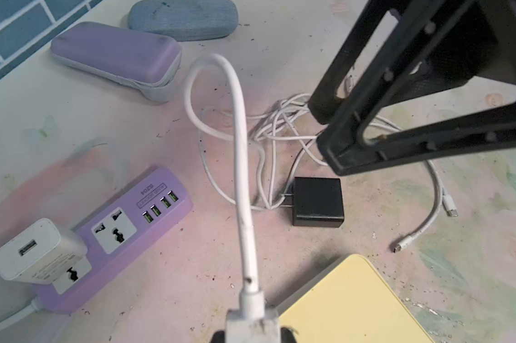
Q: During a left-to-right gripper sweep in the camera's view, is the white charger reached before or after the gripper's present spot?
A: before
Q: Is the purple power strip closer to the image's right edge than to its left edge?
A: no
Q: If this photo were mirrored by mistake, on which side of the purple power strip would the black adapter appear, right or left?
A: left
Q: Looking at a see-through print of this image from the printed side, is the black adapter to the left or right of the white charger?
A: right
